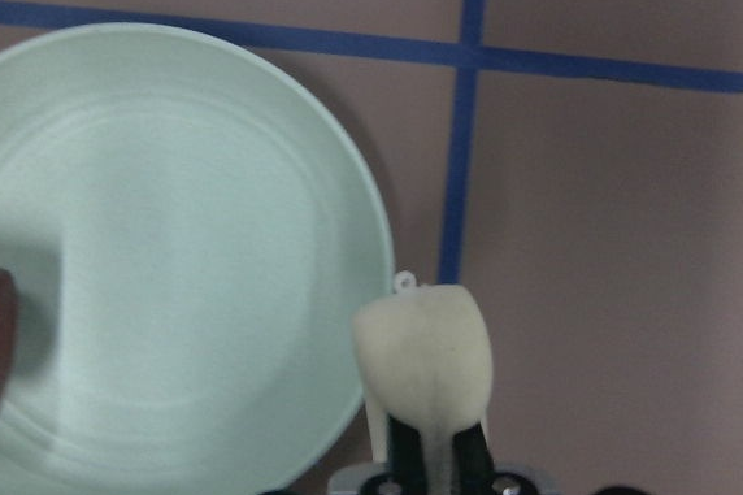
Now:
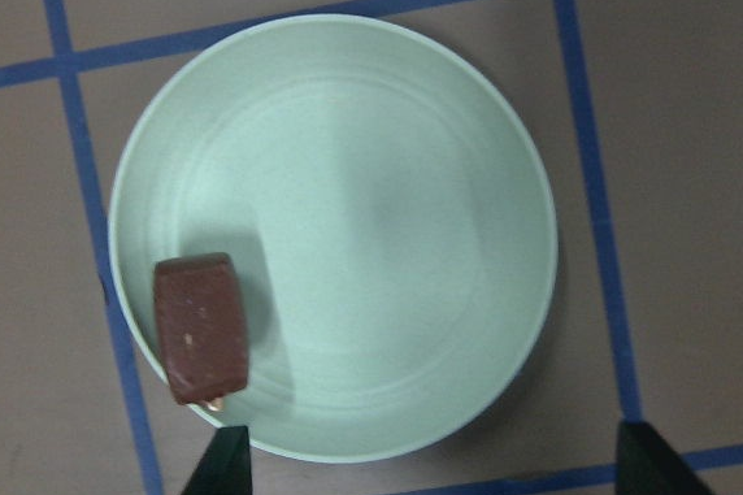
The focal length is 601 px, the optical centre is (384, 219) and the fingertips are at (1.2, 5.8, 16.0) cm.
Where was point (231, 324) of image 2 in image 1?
out of view
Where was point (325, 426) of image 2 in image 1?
[80, 485]
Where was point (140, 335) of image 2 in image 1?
out of view
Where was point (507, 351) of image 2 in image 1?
[303, 443]
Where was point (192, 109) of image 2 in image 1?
[16, 96]
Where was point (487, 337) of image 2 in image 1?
[289, 421]
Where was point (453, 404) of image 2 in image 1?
[233, 489]
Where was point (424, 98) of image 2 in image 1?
[291, 149]
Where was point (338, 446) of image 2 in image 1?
out of view
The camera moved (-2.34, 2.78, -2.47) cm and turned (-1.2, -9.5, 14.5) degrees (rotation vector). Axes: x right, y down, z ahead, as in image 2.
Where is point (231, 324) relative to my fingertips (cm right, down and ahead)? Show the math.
Same point in image 1: out of view, so can't triangulate
Depth ≈ 25.3 cm
Right of the camera = (x - centre x) * depth / focal length = (231 - 384) * 25.3 / 601 = -6.4 cm
Down from the camera = (y - centre y) * depth / focal length = (324 - 219) * 25.3 / 601 = 4.4 cm
Offset = (right, down, depth) - fingertips = (-6.4, 4.4, 25.3) - (1.2, 5.8, 16.0) = (-7.6, -1.4, 9.3) cm
If I closed now, would that point be between the fingertips? no
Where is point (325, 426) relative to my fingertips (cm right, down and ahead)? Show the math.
Same point in image 1: (80, 485)
Lens distortion: small
Corrected for the turn = (80, 485) rotated by (1.2, 9.5, -14.5) degrees = (265, 507)
Disparity in y = 507 - 426 = 81 px
Pixels from centre = 507 - 219 = 288 px
Depth = (focal length * move down - pixels from centre * move ahead) / disparity = (601 * 2.78 - 288 * (-2.47)) / 81 = (1670.78 - (-711.36)) / 81 = 2382.14 / 81 = 29.4 cm
Right of the camera = (x - centre x) * depth / focal length = (325 - 384) * 29.4 / 601 = -2.9 cm
Down from the camera = (y - centre y) * depth / focal length = (426 - 219) * 29.4 / 601 = 10.1 cm
Offset = (right, down, depth) - fingertips = (-2.9, 10.1, 29.4) - (1.2, 5.8, 16.0) = (-4.1, 4.3, 13.4) cm
If I closed now, would that point be between the fingertips? no
